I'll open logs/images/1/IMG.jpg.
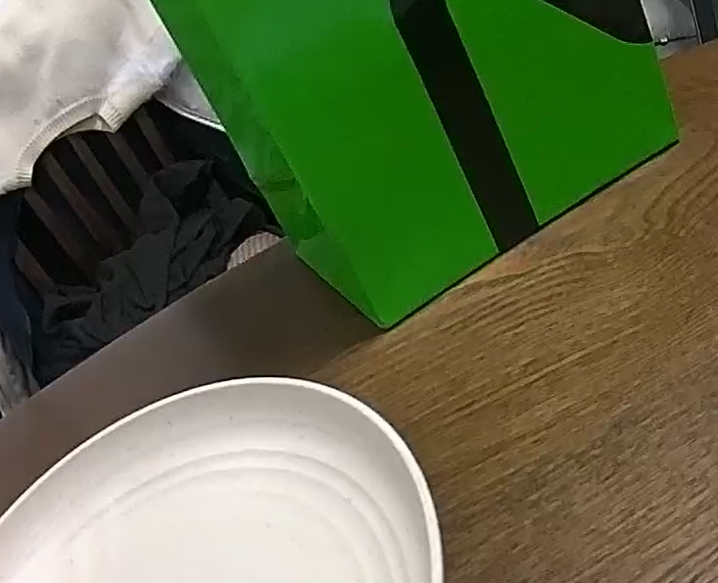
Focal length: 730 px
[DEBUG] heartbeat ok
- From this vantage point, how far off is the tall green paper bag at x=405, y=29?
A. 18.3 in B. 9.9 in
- B
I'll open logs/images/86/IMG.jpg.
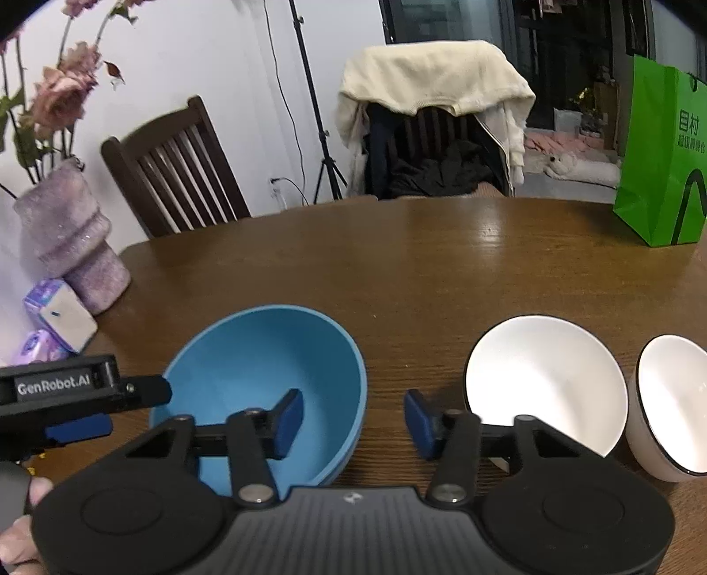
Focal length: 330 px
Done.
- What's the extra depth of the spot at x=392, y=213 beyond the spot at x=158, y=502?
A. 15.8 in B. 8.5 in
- A
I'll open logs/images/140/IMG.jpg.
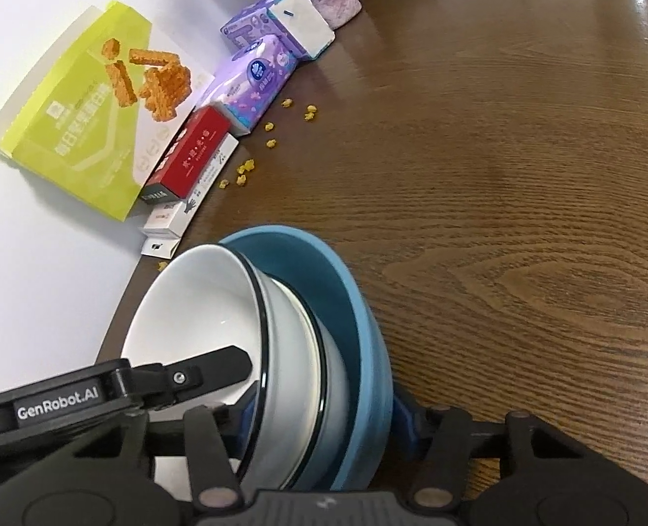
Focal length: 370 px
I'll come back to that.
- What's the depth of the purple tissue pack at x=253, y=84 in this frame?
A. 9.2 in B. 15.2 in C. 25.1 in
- B
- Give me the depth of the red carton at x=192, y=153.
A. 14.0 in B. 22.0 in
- A
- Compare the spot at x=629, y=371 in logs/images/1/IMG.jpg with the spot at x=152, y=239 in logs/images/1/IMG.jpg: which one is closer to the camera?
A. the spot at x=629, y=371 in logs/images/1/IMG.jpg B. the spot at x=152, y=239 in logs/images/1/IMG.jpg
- A
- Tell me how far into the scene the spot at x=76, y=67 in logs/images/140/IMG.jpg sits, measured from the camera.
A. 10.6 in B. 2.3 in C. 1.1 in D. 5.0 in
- A
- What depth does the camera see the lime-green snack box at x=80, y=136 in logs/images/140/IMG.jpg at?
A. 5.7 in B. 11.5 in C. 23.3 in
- B
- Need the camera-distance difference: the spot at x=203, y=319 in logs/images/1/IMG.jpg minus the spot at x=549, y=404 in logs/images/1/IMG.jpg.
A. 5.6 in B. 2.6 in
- A
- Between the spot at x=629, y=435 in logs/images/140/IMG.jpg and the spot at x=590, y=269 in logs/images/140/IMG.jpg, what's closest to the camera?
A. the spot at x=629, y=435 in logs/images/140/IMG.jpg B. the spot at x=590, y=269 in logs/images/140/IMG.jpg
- A
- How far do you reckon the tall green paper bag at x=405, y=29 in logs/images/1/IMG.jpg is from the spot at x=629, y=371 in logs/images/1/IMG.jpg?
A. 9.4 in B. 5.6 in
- B
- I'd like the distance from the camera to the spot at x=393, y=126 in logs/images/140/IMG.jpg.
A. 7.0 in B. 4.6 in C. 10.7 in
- C
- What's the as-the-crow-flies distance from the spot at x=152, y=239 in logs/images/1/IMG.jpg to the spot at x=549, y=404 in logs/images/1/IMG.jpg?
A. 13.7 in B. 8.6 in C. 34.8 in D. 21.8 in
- C
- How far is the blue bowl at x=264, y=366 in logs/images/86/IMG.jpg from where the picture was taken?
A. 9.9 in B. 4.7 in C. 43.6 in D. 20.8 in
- A
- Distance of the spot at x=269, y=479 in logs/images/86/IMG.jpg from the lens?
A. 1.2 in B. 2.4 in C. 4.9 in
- B
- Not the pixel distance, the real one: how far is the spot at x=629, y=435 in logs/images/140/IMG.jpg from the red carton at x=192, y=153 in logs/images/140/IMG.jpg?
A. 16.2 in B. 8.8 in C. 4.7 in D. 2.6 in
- A
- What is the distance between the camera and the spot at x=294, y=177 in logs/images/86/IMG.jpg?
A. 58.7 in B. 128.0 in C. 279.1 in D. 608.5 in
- A
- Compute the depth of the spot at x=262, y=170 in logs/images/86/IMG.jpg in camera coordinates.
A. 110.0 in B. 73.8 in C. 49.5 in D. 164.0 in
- C
